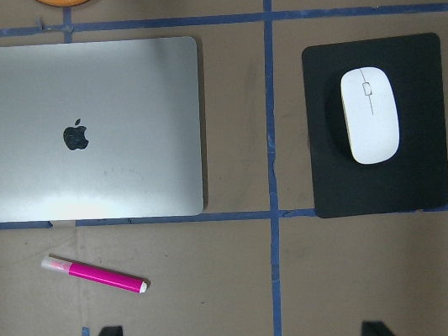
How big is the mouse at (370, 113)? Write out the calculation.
Physical size ~ 11.3 cm
Opposite edges: (363, 67), (379, 162)
Size in pixels = sqrt((379 - 363)**2 + (162 - 67)**2) = 96 px
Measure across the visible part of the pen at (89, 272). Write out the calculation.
Physical size ~ 13.7 cm
Opposite edges: (42, 260), (147, 287)
Size in pixels = sqrt((147 - 42)**2 + (287 - 260)**2) = 108 px
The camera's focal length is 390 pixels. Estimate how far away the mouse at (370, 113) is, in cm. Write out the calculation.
Distance from the camera = focal length * physical size / size in pixels = 390 * 11.3 / 96 = 45.9 cm
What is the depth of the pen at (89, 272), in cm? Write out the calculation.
Distance from the camera = focal length * physical size / size in pixels = 390 * 13.7 / 108 = 49.5 cm
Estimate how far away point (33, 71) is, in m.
0.47
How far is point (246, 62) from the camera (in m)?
0.47
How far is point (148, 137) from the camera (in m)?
0.48
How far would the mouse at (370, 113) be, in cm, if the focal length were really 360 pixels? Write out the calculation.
Distance from the camera = focal length * physical size / size in pixels = 360 * 11.3 / 96 = 42.4 cm
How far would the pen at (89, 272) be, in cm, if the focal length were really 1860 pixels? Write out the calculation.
Distance from the camera = focal length * physical size / size in pixels = 1860 * 13.7 / 108 = 235.9 cm
